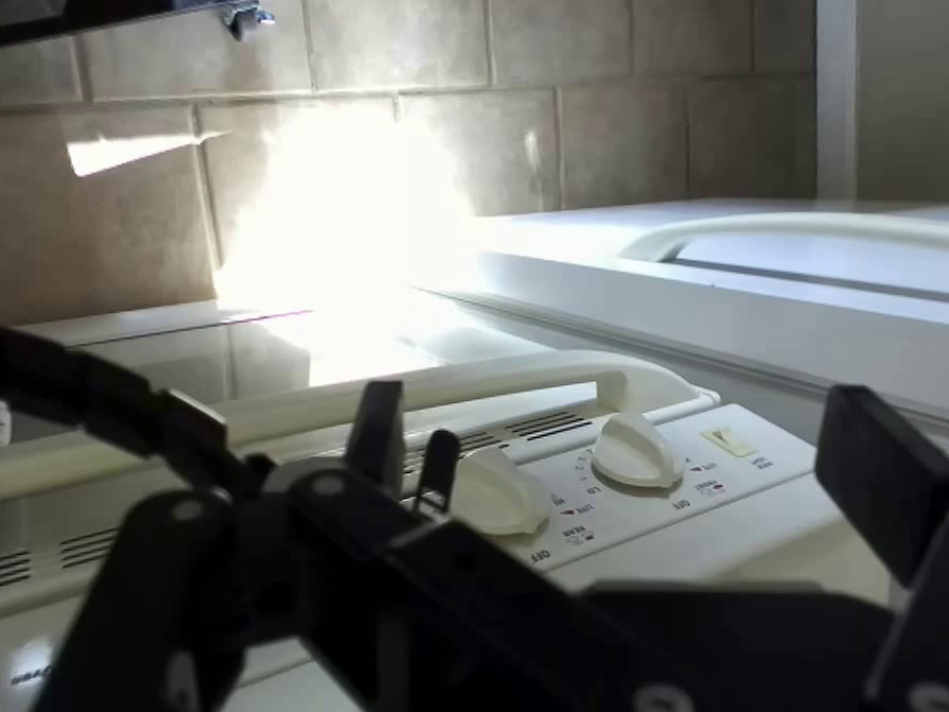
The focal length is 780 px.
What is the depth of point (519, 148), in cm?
137.0
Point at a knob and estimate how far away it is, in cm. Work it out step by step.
Pixel: (632, 458)
Opposite edges: (604, 426), (664, 486)
Size in pixels = √((664 - 604)² + (486 - 426)²) = 85 px
True size ≈ 4.7 cm
Distance = focal length × true size / size in pixels = 780 × 4.7 / 85 = 43.1 cm
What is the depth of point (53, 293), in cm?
103.1
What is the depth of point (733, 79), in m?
1.60
